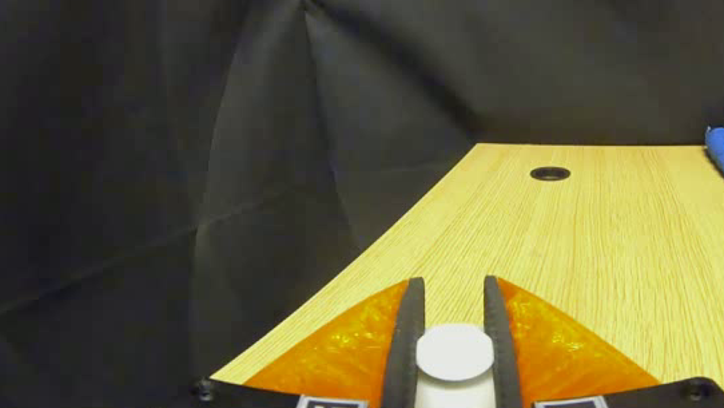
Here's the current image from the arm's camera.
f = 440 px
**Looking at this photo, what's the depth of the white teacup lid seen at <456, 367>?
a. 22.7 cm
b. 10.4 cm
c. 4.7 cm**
b. 10.4 cm

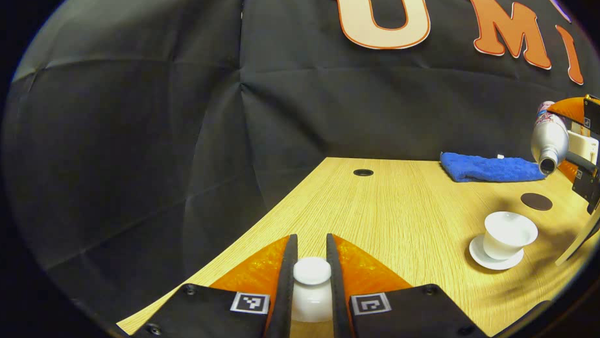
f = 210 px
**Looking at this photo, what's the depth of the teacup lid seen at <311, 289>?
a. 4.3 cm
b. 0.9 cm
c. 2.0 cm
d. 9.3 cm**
d. 9.3 cm

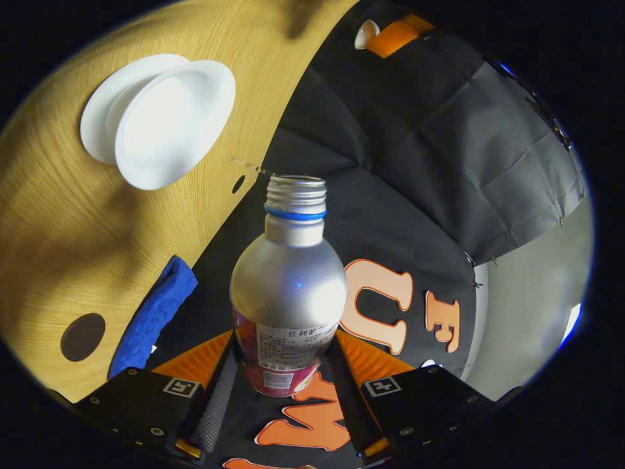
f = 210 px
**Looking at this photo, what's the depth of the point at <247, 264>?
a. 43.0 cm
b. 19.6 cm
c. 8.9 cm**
c. 8.9 cm

